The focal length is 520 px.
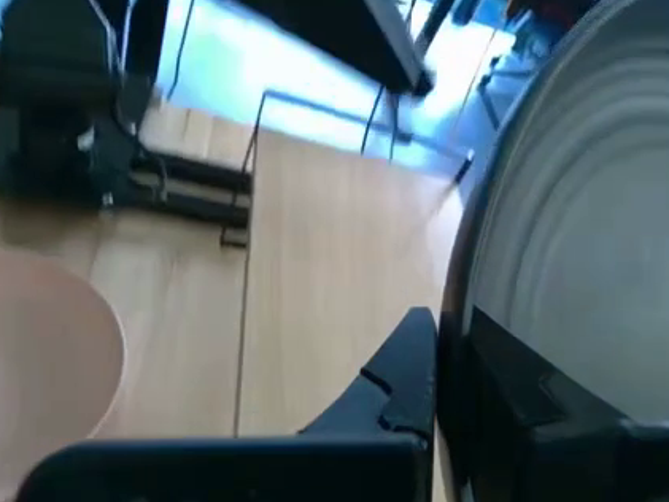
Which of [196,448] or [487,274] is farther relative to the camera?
[487,274]

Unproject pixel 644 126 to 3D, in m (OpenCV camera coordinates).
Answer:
(0.089, -0.036, 0.138)

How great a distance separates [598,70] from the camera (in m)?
0.12

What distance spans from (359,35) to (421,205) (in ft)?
1.07

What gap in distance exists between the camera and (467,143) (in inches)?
110.18

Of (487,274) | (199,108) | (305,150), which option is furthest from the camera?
(199,108)

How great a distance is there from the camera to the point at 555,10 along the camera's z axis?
2.05 meters

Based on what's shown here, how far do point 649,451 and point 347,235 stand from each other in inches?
14.57

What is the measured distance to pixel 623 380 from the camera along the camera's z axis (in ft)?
0.46

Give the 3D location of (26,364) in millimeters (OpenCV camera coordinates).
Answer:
(-227, 84, 410)

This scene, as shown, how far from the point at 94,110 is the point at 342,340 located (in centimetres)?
29.6

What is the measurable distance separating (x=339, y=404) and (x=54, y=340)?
0.42m

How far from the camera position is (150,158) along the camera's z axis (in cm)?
55.2

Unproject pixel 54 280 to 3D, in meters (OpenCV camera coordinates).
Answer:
(-0.229, 0.024, 0.454)

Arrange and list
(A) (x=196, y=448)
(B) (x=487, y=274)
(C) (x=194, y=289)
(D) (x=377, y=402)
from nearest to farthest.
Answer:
(A) (x=196, y=448), (D) (x=377, y=402), (B) (x=487, y=274), (C) (x=194, y=289)

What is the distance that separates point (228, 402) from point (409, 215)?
0.22 meters

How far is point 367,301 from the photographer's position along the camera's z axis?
366mm

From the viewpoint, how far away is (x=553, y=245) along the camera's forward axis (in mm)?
129

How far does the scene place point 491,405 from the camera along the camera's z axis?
7.2 cm

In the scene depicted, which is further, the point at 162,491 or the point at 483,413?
the point at 483,413

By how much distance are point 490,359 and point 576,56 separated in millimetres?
80

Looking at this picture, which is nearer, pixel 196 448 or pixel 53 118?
pixel 196 448

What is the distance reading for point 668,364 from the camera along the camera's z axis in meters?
0.15
